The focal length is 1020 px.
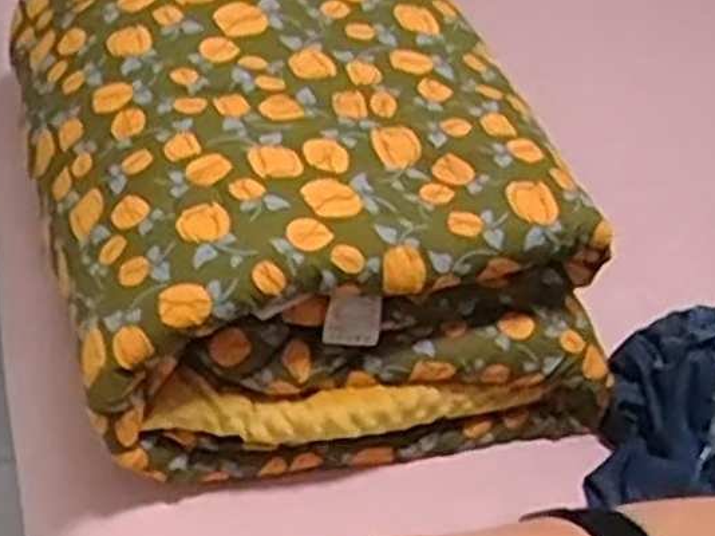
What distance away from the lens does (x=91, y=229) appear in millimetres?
935

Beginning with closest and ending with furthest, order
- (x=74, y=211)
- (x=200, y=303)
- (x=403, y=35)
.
(x=200, y=303) < (x=74, y=211) < (x=403, y=35)

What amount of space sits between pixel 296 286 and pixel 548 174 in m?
0.295

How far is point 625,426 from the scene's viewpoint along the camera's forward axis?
1.076 metres

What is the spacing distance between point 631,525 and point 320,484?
0.668m

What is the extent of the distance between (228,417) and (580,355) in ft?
1.191

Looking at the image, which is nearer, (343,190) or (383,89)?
(343,190)

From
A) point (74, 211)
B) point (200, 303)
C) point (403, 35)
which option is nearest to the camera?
point (200, 303)

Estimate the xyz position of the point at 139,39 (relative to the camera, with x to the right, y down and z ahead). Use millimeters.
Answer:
(-226, -237, 1053)

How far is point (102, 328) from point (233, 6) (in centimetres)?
40.0

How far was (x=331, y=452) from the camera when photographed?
1.004m

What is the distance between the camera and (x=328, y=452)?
1.003 metres

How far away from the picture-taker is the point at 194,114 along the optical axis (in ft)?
3.211

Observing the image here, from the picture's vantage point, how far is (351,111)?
1.025m

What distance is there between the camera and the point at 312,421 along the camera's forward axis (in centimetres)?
95.6

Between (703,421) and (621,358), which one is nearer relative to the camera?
(703,421)

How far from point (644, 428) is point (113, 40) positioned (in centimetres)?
67.7

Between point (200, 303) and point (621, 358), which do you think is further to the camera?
point (621, 358)

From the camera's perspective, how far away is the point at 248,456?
38.79 inches

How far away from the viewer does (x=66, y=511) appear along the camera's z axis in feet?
3.184

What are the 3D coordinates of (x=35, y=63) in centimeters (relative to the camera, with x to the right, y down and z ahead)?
(-35.7, -22.7, 111.4)

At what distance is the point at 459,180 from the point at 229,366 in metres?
0.283

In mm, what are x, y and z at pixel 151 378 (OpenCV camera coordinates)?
(-180, 97, 881)
